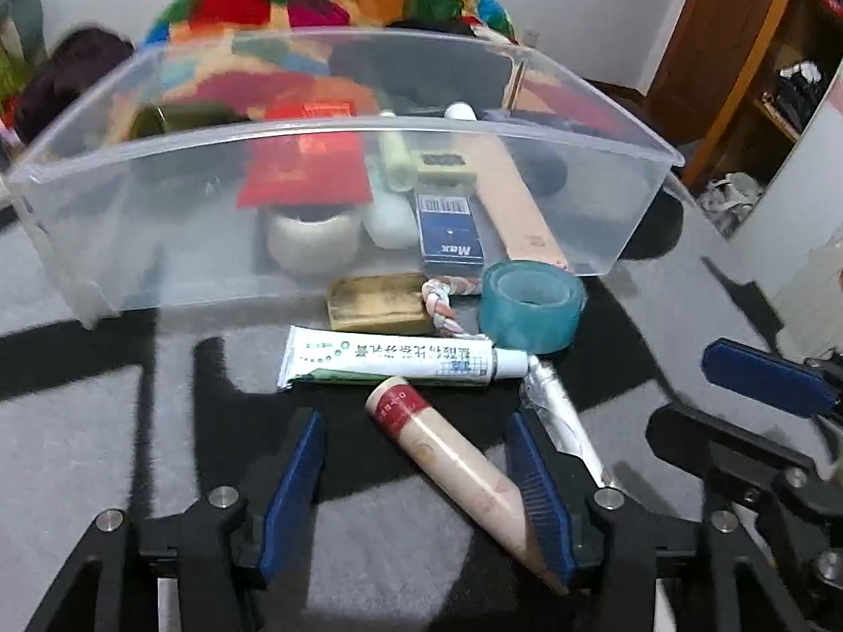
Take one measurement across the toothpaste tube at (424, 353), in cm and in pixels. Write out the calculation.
True span ≈ 8.2 cm
Opposite edges: (284, 357), (524, 351)
Span in the image = sqrt((524 - 284)^2 + (357 - 351)^2) = 240 px
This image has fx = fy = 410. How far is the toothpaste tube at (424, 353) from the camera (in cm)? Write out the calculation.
Depth = focal length * true span / span in the image = 410 * 8.2 / 240 = 14.0 cm
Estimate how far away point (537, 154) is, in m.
0.127
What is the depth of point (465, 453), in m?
0.111
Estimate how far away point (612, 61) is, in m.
1.839
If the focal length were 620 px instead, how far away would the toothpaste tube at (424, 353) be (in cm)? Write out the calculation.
Depth = focal length * true span / span in the image = 620 * 8.2 / 240 = 21.2 cm
